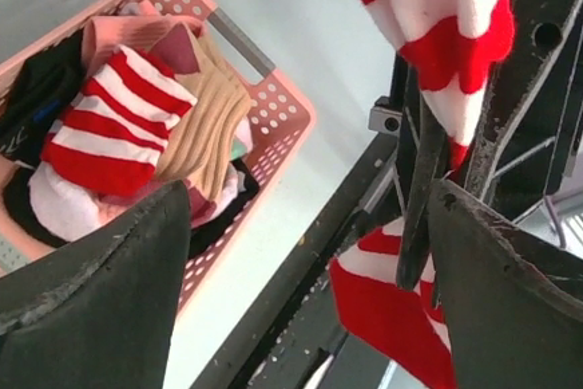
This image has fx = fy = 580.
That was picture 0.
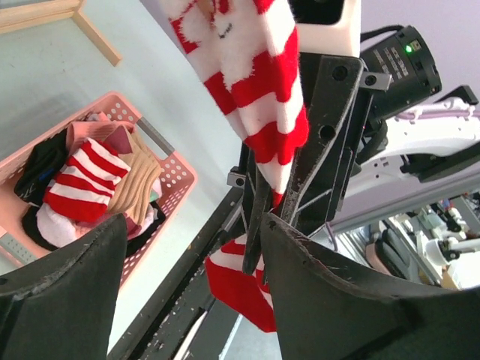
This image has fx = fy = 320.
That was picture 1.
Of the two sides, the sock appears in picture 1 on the left.
